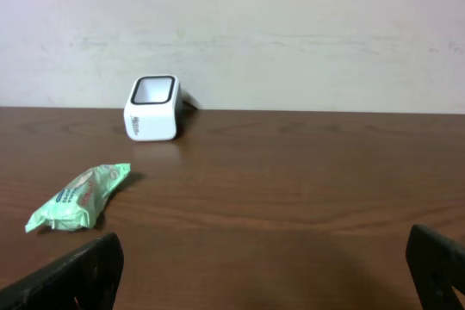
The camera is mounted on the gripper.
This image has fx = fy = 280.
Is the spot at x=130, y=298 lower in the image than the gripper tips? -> yes
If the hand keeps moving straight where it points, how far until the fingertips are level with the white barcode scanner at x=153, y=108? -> 15.2 inches
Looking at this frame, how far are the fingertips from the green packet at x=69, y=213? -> 11.6 inches
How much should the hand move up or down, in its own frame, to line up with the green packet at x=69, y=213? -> down 4.5 inches
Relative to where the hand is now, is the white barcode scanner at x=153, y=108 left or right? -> left
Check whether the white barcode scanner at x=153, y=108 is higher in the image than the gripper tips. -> yes
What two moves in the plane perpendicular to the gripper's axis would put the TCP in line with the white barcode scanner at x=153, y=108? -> left 7.1 inches, down 2.1 inches
